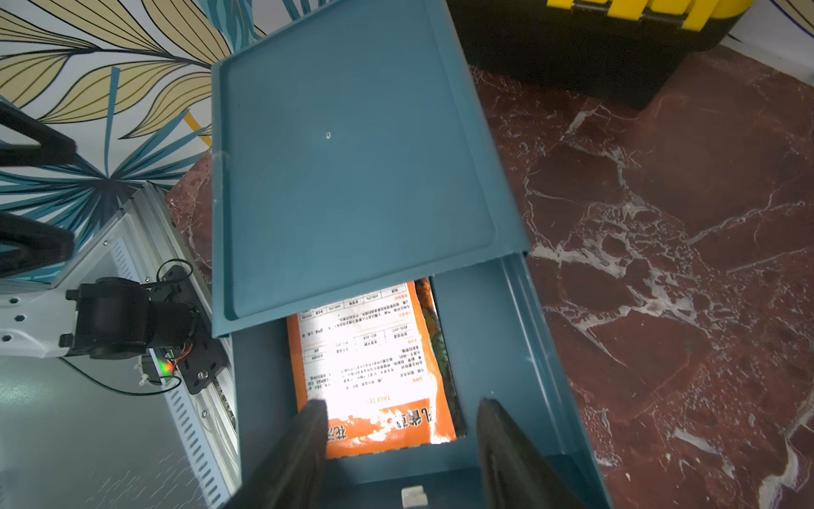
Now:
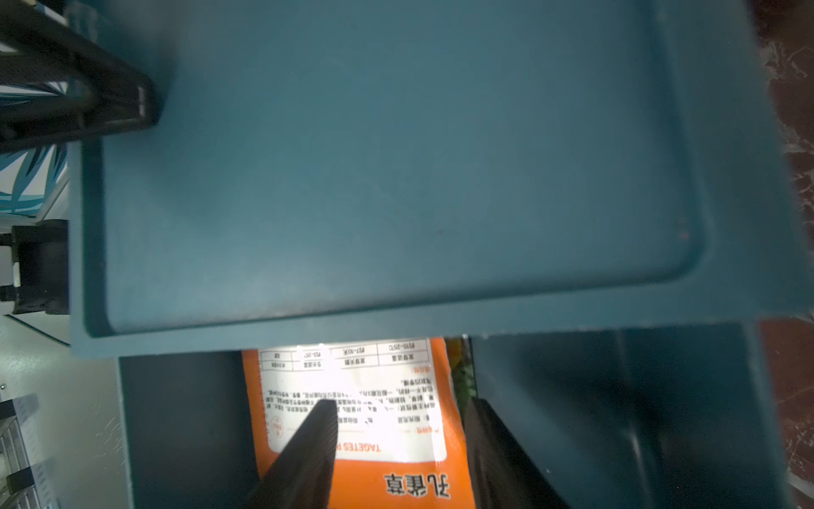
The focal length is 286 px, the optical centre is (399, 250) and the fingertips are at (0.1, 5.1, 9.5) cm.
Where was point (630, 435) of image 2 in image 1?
[531, 359]
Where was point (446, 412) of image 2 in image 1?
[428, 362]
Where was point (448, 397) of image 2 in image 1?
[429, 353]
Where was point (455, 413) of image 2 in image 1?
[434, 363]
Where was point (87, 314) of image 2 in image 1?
[225, 310]
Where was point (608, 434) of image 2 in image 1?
[520, 361]
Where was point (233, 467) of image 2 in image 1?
[284, 416]
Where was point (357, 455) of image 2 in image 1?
[375, 406]
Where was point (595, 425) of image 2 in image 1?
[509, 354]
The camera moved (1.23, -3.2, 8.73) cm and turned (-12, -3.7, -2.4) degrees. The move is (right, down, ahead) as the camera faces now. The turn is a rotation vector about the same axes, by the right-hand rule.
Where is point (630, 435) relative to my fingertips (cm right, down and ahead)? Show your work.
In image 1: (531, 359)
Lens distortion: small
With the camera's turn undone = (531, 359) rotated by (12, 3.7, 2.4) degrees = (542, 302)
Shift in y = 302 − 435 = -133 px
Pixels from centre = 302 − 250 = 52 px
Depth = (focal length × move down − pixels from centre × move ahead) / shift = (286 × (-3.2) − 52 × 8.73) / (-133) = (-915.2 − 453.96) / (-133) = -1369.16 / (-133) = 10.3 cm
Right of the camera ≈ 8.3 cm
Down from the camera ≈ 6.2 cm
Offset = (right, down, depth) − fingertips = (8.3, 6.2, 10.3) − (0.1, 5.1, 9.5) = (8.2, 1.1, 0.8) cm
Is that point where the fingertips would close? no
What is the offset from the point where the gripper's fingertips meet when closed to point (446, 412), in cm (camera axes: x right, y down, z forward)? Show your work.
In image 1: (428, 362)
Lens distortion: small
With the camera's turn undone = (428, 362) rotated by (12, 3.7, 2.4) degrees = (441, 299)
Shift in y = 299 − 412 = -113 px
Pixels from centre = 299 − 250 = 49 px
Depth = (focal length × move down − pixels from centre × move ahead) / shift = (286 × (-3.2) − 49 × 8.73) / (-113) = (-915.2 − 427.77) / (-113) = -1342.97 / (-113) = 11.9 cm
Right of the camera ≈ 1.9 cm
Down from the camera ≈ 6.3 cm
Offset = (right, down, depth) − fingertips = (1.9, 6.3, 11.9) − (0.1, 5.1, 9.5) = (1.8, 1.2, 2.4) cm
Is that point where the fingertips would close? no
